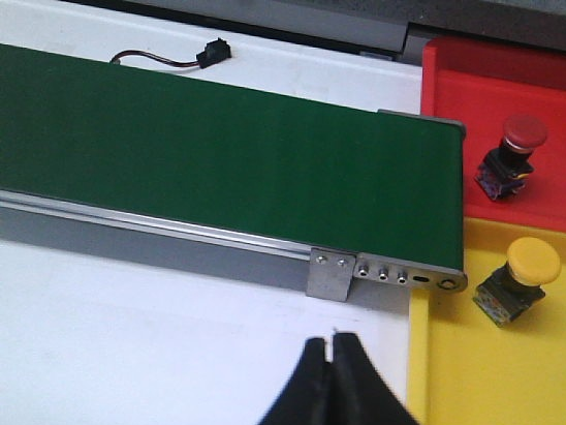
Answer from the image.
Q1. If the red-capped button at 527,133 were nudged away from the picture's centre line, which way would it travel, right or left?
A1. right

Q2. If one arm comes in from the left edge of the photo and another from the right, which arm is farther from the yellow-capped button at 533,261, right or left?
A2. left

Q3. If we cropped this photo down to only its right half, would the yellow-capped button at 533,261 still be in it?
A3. yes

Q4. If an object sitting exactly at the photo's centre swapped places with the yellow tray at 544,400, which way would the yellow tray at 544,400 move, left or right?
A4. left

